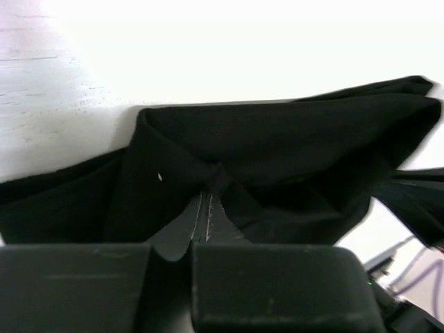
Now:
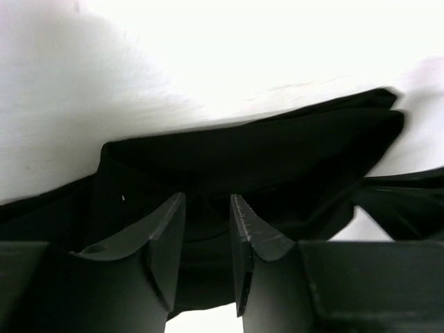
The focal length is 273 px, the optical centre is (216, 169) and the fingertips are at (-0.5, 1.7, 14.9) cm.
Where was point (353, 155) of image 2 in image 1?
[384, 147]
